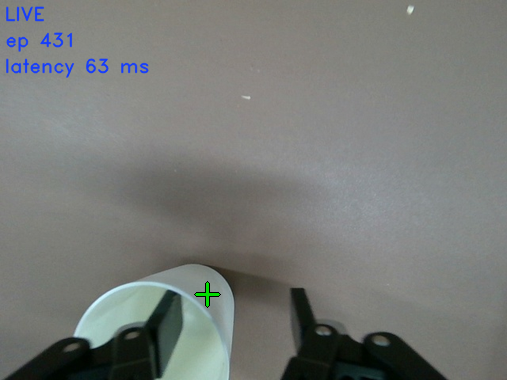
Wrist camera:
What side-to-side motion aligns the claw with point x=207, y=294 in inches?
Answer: left by 0.6 inches
